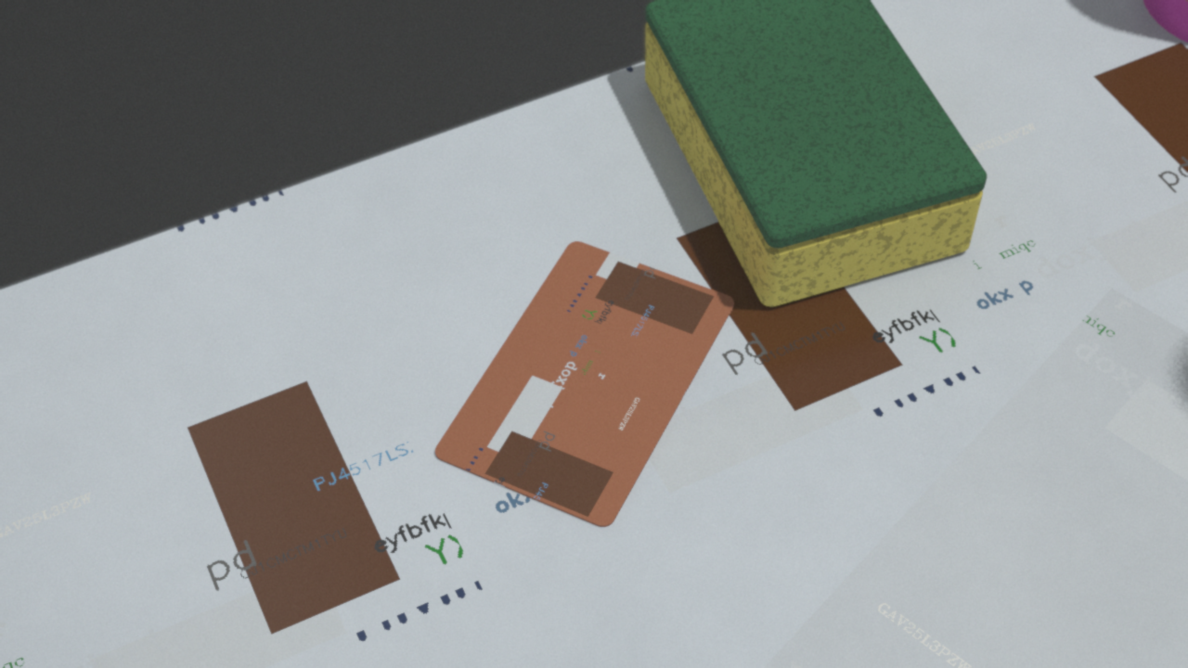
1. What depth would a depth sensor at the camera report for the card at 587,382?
The card at 587,382 sits about 461 millimetres away.
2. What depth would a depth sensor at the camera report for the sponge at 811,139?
The sponge at 811,139 sits about 472 millimetres away.
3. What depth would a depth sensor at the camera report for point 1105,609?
Point 1105,609 sits about 416 millimetres away.
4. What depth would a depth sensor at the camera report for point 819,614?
Point 819,614 sits about 416 millimetres away.
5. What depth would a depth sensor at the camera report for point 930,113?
Point 930,113 sits about 477 millimetres away.
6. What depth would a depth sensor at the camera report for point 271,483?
Point 271,483 sits about 443 millimetres away.
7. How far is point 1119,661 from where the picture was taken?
It's 407 millimetres away.
